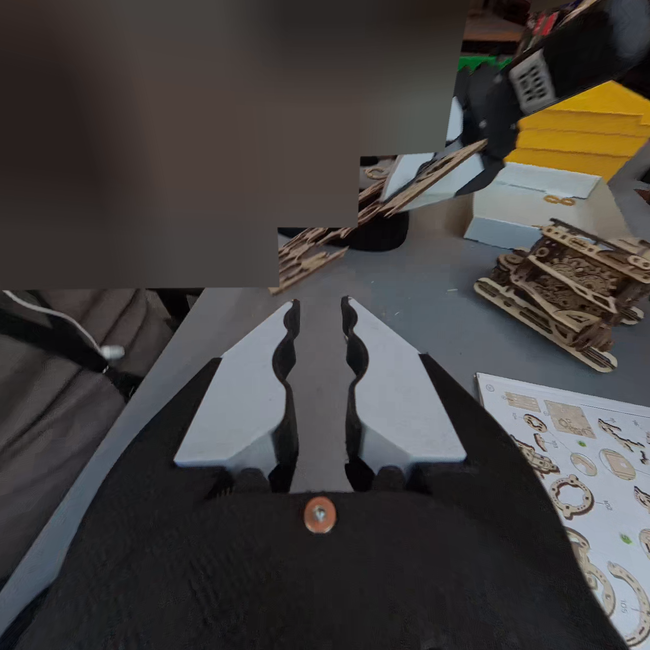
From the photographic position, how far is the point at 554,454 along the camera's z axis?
0.191 m

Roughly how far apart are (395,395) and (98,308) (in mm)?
290

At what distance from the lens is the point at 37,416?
21.3 centimetres

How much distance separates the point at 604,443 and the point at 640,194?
48.3cm

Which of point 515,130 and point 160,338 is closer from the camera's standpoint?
point 515,130

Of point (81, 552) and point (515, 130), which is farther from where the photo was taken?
point (515, 130)

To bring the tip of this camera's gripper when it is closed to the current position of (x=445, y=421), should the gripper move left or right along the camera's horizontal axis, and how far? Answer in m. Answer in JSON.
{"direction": "right", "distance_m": 0.033}

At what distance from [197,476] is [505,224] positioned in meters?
0.393

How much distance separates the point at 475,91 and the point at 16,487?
0.476m

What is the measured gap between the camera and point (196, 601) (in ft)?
0.133

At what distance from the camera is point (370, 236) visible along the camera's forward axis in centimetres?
33.4

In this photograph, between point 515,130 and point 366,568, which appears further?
point 515,130

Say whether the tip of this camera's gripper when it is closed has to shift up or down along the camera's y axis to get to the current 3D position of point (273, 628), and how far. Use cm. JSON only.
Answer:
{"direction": "down", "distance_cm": 5.6}

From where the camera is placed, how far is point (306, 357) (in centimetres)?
24.7

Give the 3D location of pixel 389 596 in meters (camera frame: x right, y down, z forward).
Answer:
(0.010, 0.041, 0.041)

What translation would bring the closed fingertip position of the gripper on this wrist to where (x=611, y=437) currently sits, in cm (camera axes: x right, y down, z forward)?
(21.4, 9.6, 4.9)

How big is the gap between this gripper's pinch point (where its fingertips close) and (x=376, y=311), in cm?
14.0

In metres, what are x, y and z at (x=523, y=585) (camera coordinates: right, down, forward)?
(0.031, 0.040, 0.042)

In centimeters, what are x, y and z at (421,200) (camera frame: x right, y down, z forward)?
(7.8, -10.0, 22.0)

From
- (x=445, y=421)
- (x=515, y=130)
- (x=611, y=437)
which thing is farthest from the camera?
(x=515, y=130)

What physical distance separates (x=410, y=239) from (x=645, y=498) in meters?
0.304

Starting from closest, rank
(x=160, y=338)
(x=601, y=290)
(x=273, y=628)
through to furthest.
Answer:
(x=273, y=628)
(x=601, y=290)
(x=160, y=338)

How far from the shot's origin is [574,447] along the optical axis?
19.5cm

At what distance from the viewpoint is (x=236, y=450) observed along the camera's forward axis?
6.5cm

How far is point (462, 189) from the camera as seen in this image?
231 mm

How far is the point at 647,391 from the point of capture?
23.0 centimetres
